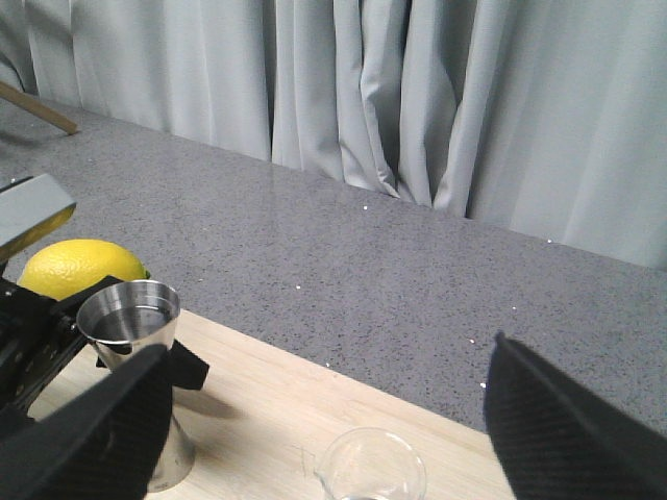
If the gripper swept sideways toward the lemon at pixel (68, 266), which of its sides, right or left, would the gripper reach first, as seen from the camera?

Right.

From the camera's perspective, should a hand pushing the lemon at pixel (68, 266) sideways away from the gripper start on its left or right side?

Right.

